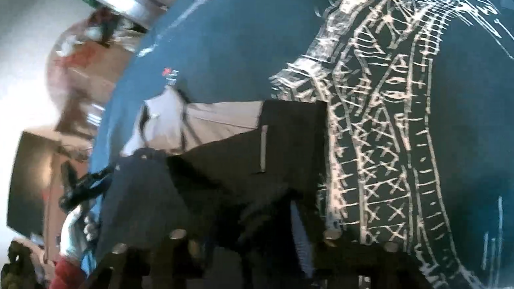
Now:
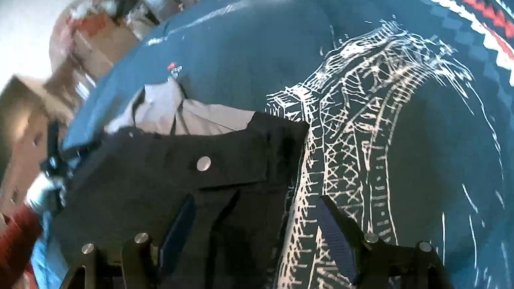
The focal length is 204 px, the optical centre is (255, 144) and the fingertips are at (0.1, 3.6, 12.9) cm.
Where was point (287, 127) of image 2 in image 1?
[300, 111]
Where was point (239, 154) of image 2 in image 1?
[254, 158]
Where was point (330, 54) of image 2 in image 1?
[329, 12]
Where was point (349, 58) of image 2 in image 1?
[352, 12]
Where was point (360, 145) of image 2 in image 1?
[393, 120]
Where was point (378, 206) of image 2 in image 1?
[427, 194]
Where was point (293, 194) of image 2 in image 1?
[326, 193]
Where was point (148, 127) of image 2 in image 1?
[159, 144]
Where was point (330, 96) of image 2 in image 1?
[343, 64]
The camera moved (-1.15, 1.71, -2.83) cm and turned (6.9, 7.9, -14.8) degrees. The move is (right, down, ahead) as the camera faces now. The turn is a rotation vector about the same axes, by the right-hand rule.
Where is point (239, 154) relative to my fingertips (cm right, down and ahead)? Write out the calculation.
Same point in image 1: (254, 158)
Lens distortion: small
Without the rotation = (254, 158) rotated by (-6.9, -7.9, 14.8) degrees = (219, 179)
Parallax in y = 179 − 154 = 25 px
Pixels from centre = 179 − 144 = 35 px
Depth = (focal length × move down − pixels from centre × move ahead) / parallax = (204 × 1.71 − 35 × (-2.83)) / 25 = (348.84 − (-99.05)) / 25 = 447.89 / 25 = 17.9 cm
Right of the camera = (x − centre x) × depth / focal length = (239 − 255) × 17.9 / 204 = -1.4 cm
Down from the camera = (y − centre y) × depth / focal length = (154 − 144) × 17.9 / 204 = 0.9 cm
Offset = (right, down, depth) − fingertips = (-1.4, 0.9, 17.9) − (0.1, 3.6, 12.9) = (-1.5, -2.7, 5.0) cm
Would the fingertips close on that exact spot? no
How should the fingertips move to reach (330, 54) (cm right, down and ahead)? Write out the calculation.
Same point in image 1: (329, 12)
Lens distortion: too large to triangulate
Estimated depth ≈ 20.1 cm
Right of the camera ≈ 8.5 cm
Down from the camera ≈ -10.1 cm
Offset = (right, down, depth) − fingertips = (8.5, -10.1, 20.1) − (0.1, 3.6, 12.9) = (8.4, -13.7, 7.2) cm
Would the fingertips close on that exact spot? no
